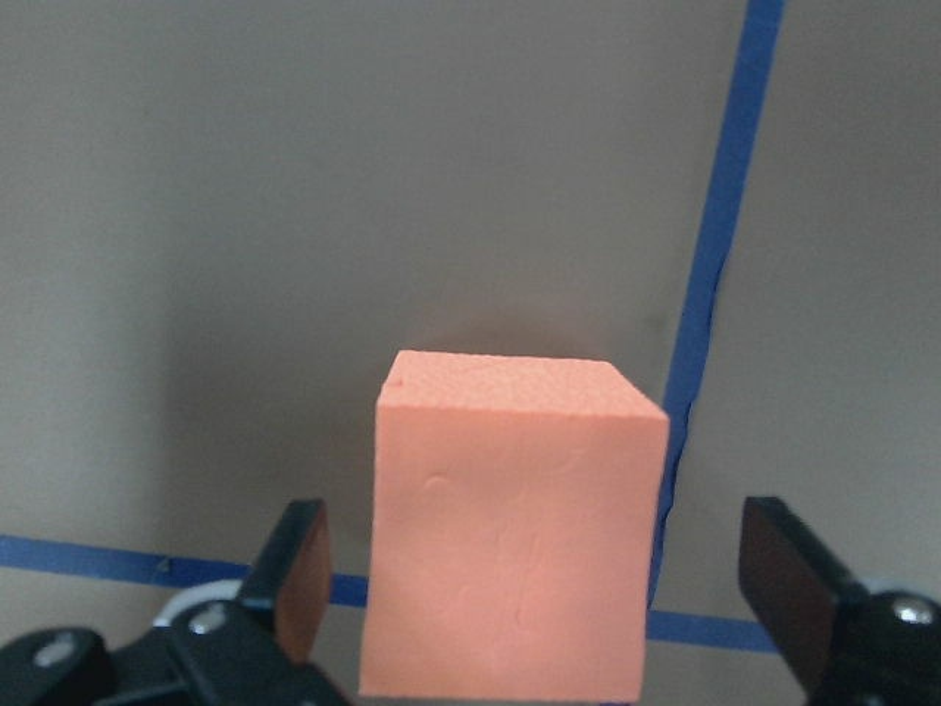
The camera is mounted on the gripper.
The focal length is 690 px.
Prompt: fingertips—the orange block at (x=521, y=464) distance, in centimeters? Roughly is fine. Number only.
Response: 3

